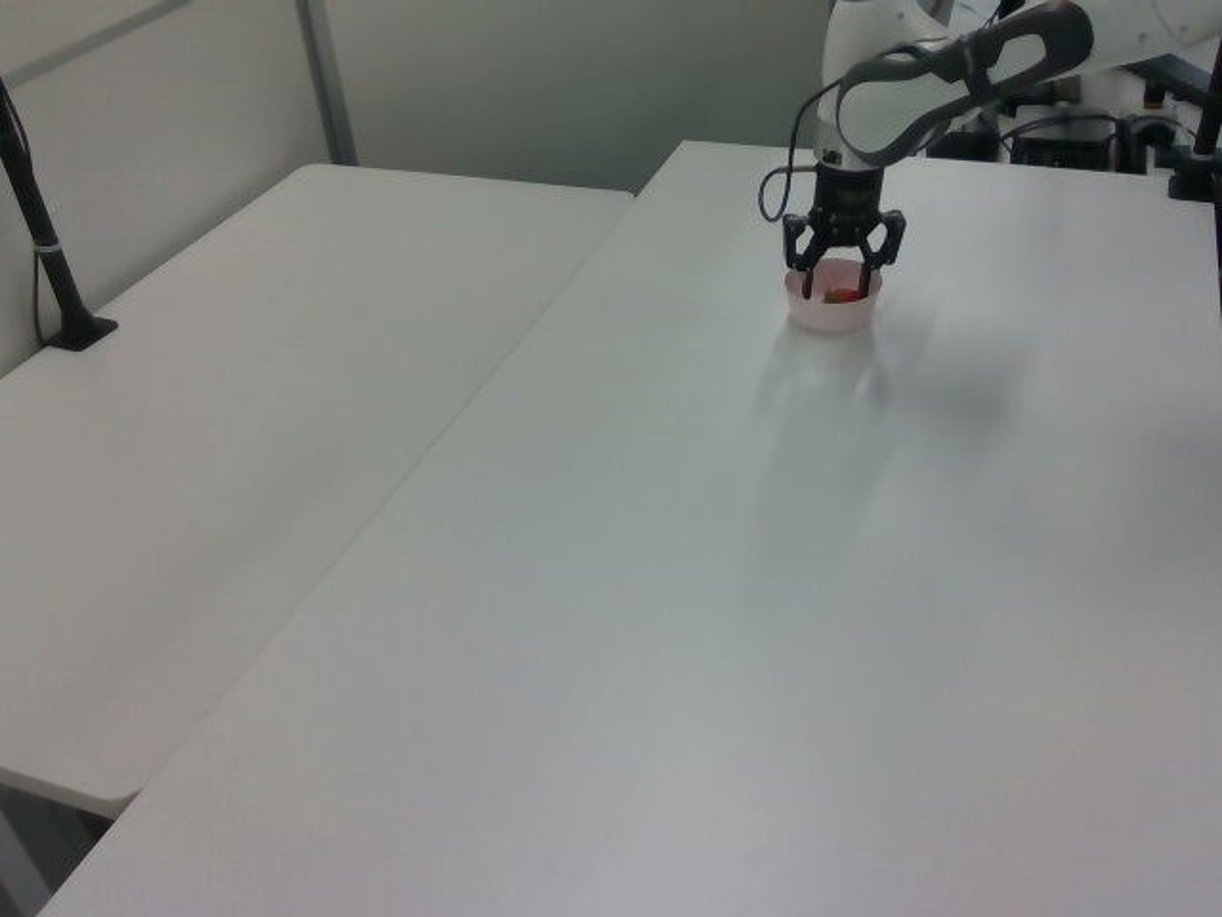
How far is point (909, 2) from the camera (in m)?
1.174
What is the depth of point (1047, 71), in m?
1.010
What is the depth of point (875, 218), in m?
1.340
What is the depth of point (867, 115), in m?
1.113
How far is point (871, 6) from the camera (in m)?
1.168
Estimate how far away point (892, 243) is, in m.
1.359
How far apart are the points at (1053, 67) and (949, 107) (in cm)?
9.7
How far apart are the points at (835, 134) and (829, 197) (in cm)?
7.6
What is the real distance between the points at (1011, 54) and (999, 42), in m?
0.015
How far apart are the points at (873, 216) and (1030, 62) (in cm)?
33.8
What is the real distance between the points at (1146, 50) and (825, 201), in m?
0.390
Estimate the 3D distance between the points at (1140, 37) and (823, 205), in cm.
40.0
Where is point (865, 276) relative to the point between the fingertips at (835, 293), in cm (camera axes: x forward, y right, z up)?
-2.5, 3.2, 1.7
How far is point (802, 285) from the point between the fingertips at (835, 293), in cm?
4.6
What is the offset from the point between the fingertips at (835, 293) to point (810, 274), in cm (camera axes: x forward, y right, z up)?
-3.1, -3.5, 1.8
